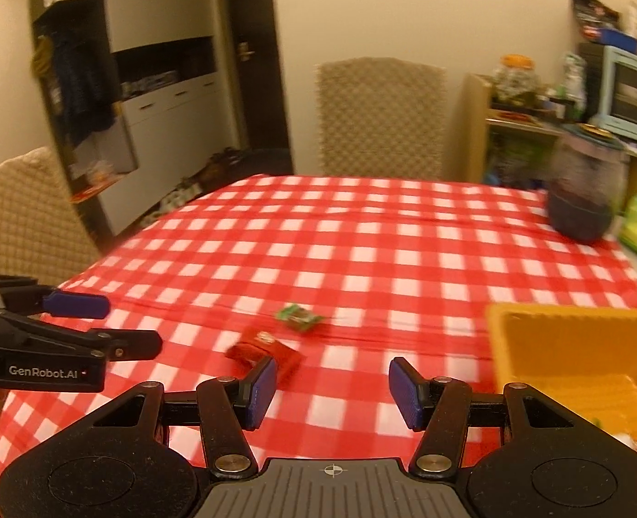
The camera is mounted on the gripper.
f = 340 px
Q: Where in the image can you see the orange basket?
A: (599,345)
